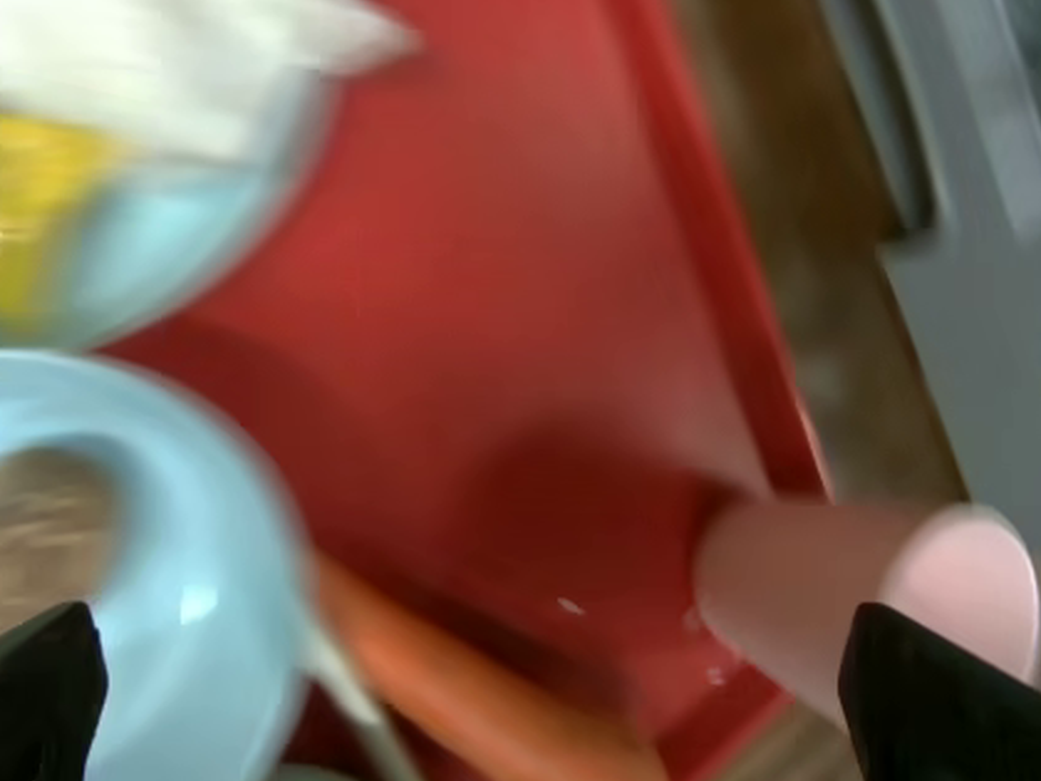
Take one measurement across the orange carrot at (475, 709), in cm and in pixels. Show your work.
Actual span ≈ 2.7 cm
Edges: (451, 753), (500, 667)
Apparent span = sqrt((500 - 451)^2 + (753 - 667)^2) = 99 px
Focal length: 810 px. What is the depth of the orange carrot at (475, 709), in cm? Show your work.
Distance from the camera = focal length * actual span / apparent span = 810 * 2.7 / 99 = 22.1 cm
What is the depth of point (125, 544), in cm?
19.9
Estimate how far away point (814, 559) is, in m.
0.246
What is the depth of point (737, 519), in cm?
29.0
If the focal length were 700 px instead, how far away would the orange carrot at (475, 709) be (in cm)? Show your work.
Distance from the camera = focal length * actual span / apparent span = 700 * 2.7 / 99 = 19.1 cm
